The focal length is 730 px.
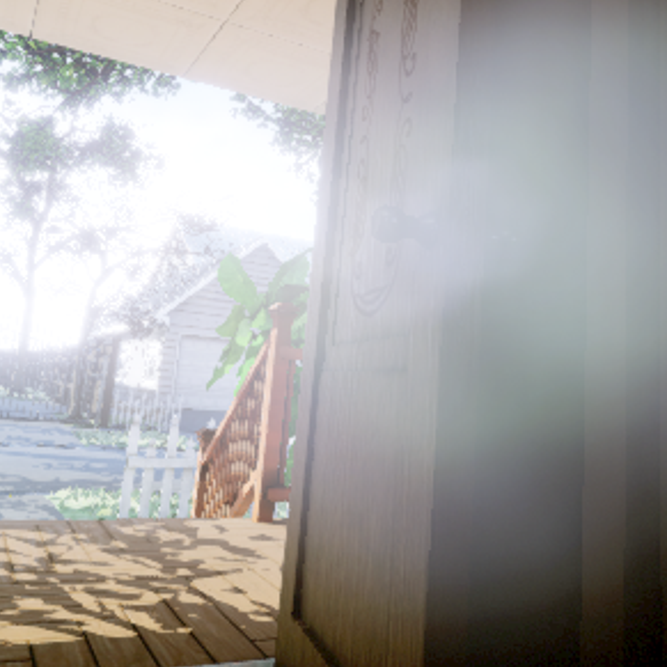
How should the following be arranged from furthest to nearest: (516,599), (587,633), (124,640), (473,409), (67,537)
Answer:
(67,537), (124,640), (516,599), (587,633), (473,409)

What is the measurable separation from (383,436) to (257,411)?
2968 millimetres

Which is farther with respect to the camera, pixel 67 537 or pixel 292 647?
pixel 67 537

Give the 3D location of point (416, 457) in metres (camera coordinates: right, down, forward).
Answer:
(0.14, 0.19, 1.23)

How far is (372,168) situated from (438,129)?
0.48 m

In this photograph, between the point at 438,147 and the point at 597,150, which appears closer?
the point at 438,147

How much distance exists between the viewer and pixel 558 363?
1447 mm

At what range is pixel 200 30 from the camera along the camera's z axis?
4.33 metres

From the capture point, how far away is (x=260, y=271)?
2625 centimetres

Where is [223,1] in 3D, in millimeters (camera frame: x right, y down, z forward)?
(-608, -1875, 3939)

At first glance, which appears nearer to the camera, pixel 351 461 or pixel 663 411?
pixel 663 411

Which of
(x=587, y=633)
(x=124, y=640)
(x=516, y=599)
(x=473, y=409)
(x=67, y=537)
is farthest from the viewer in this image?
(x=67, y=537)

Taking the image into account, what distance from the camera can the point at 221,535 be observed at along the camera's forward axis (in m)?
3.68

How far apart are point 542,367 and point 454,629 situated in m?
0.55

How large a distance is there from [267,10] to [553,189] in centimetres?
305

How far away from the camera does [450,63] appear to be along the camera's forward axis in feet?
4.03

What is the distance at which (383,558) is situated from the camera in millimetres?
1375

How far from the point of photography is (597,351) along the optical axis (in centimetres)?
130

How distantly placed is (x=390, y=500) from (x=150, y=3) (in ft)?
12.0

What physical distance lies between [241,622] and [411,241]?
1.50m

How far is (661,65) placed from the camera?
1.25m

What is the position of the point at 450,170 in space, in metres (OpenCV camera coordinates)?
(0.20, -0.27, 1.19)

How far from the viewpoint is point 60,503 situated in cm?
960
